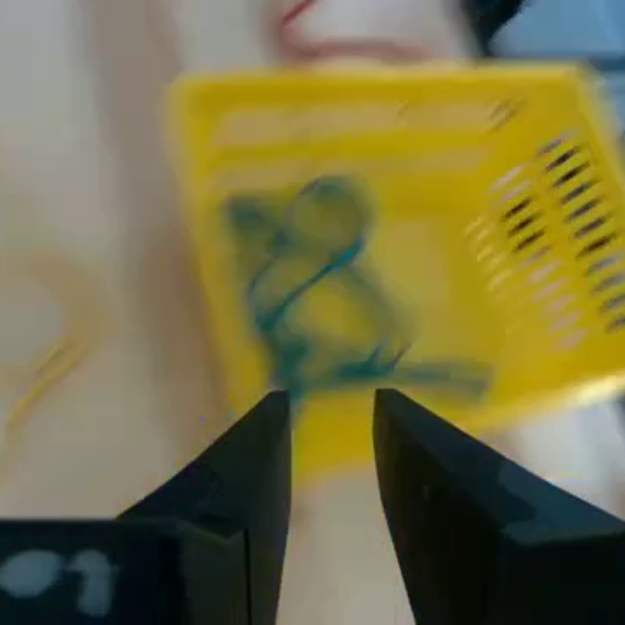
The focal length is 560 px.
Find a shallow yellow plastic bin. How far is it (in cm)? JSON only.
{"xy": [431, 250], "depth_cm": 22.9}
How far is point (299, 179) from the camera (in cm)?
20.7
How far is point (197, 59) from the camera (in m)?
0.230
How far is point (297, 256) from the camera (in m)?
0.211
